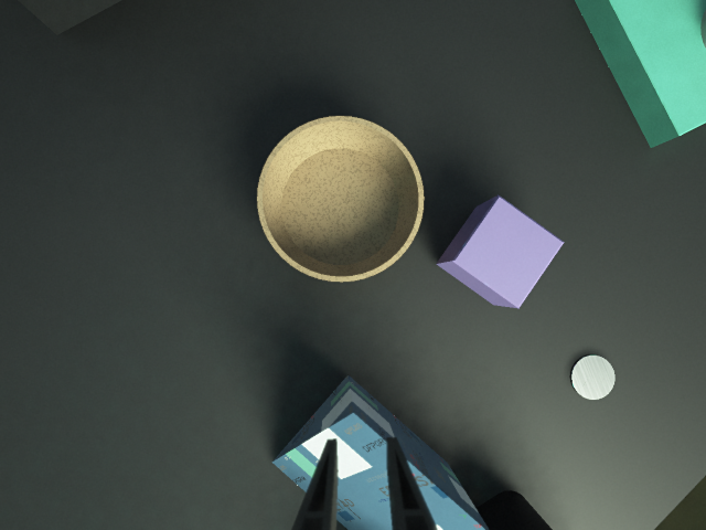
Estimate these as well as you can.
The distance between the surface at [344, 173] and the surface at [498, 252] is 8.5 cm.
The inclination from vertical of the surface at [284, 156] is 11°.
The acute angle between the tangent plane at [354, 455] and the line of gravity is 38°.
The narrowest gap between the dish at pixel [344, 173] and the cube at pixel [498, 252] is 1.9 cm.
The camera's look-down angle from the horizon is 87°.
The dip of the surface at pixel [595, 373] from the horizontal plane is 0°.
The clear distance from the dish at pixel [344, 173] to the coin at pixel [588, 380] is 11.0 cm.
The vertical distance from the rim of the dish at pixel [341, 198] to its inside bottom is 2.3 cm.
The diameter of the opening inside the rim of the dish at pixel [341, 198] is 7.1 cm.
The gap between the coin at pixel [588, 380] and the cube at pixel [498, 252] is 5.2 cm.
